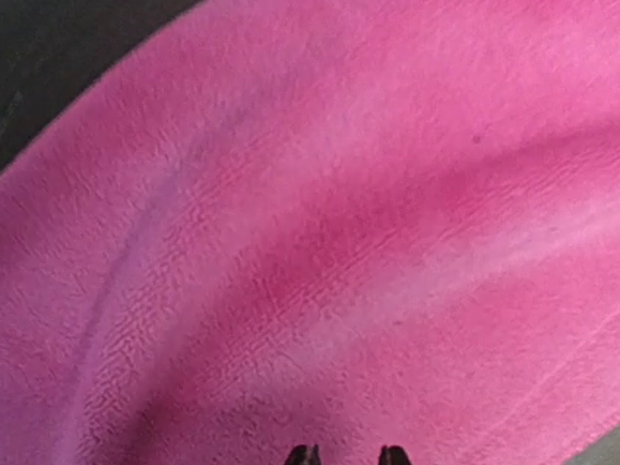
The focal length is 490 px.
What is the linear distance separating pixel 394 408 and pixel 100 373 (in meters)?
0.08

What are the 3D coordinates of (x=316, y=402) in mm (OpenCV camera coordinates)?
(1, 42, 117)

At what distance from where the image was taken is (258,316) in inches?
4.62

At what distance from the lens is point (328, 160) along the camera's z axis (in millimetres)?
116

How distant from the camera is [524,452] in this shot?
113 mm

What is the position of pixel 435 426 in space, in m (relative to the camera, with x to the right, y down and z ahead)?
(0.031, 0.049, 0.115)

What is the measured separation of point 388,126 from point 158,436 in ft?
0.33

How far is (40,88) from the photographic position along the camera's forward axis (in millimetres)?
122

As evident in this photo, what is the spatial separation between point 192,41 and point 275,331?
2.99 inches

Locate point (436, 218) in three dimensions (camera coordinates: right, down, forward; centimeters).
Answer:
(3.0, -0.3, 11.4)

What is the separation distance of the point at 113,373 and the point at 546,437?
116mm

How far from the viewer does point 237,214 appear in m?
0.12

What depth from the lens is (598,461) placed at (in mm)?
112

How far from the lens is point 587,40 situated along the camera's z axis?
110 millimetres

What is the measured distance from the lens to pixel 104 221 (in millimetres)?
120

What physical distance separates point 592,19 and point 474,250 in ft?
0.24

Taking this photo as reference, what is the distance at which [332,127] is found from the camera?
0.380ft

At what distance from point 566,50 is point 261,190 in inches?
3.45
